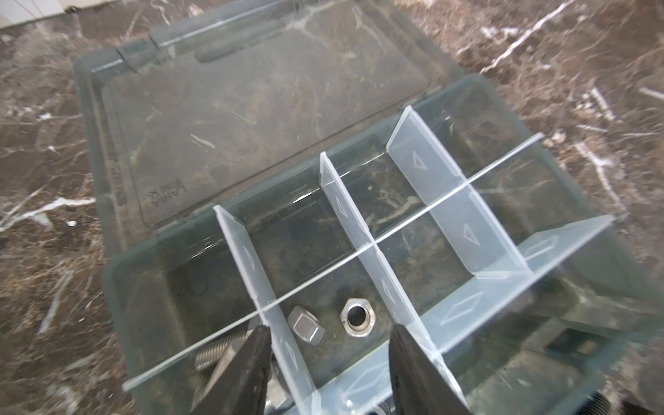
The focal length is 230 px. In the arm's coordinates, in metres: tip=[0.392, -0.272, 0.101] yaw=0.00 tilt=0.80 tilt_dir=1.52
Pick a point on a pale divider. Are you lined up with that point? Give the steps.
Pale divider: at (287, 356)
Where the gripper would land, going straight down: (324, 316)
Gap right in the image ≈ -0.022 m
Gap up in the image ≈ -0.015 m
Image right, in the arm's axes = (cos(yaw), sin(yaw)) = (cos(0.00), sin(0.00)) = (1.000, 0.000)
Image up, in the arm's axes = (-sin(yaw), cos(yaw)) = (0.000, 1.000)
Move = gap right * image right + gap up * image up = -0.022 * (1.000, 0.000) + (-0.015) * (0.000, 1.000) = (-0.022, -0.015) m
Goal = tip + move = (0.392, -0.272) + (-0.022, -0.015) = (0.370, -0.287) m
Distance to move = sqrt((-0.022)^2 + (-0.015)^2) = 0.027 m
Lined up (within 0.02 m)? 0.027 >= 0.02, so no
